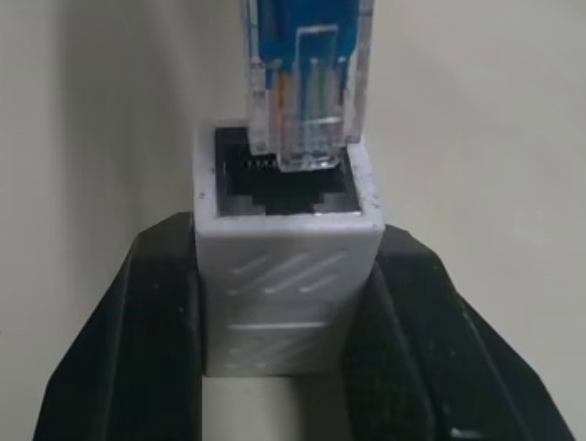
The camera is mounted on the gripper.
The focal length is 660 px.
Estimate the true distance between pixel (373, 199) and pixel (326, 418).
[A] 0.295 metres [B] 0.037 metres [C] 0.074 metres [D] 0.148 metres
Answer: B
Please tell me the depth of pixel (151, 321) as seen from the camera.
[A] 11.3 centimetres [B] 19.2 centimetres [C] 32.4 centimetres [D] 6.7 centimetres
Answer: D
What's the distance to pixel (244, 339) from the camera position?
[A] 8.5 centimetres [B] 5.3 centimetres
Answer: A
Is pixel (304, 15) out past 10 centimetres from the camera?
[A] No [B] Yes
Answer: A
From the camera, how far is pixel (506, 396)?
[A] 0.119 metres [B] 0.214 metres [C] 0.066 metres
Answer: C
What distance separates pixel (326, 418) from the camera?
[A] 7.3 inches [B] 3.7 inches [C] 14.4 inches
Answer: B
